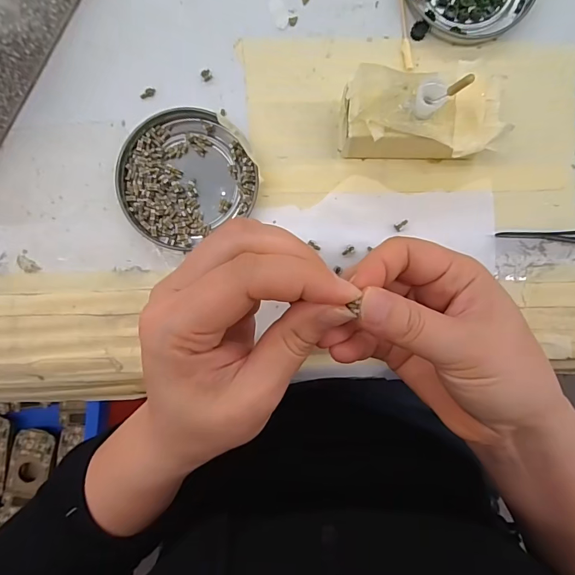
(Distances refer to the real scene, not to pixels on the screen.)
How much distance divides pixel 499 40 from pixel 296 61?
0.122 meters

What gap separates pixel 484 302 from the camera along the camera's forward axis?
18.0 cm

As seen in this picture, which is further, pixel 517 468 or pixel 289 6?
pixel 289 6

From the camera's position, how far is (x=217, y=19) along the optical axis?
9.86 inches

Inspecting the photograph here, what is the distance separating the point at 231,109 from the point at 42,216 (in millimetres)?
130

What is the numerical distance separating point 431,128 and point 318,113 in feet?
0.228

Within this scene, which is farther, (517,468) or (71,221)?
(71,221)

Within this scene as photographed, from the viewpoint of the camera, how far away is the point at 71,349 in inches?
9.77

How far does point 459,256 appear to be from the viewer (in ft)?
0.622

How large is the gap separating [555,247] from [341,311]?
16.5cm

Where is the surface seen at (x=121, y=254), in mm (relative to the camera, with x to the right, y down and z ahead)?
(-98, -19, 252)

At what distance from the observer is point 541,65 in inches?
9.34

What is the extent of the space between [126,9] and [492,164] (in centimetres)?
23.5

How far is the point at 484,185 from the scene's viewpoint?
23.7cm

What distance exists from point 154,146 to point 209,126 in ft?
0.113

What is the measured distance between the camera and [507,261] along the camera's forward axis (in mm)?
236

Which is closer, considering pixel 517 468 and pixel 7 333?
pixel 517 468

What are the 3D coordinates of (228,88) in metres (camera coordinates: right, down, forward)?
(-0.033, -0.118, 0.249)

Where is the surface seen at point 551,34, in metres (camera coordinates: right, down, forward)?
(0.159, -0.151, 0.238)

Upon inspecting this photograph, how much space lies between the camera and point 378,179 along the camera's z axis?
0.792 ft

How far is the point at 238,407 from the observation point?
166 mm
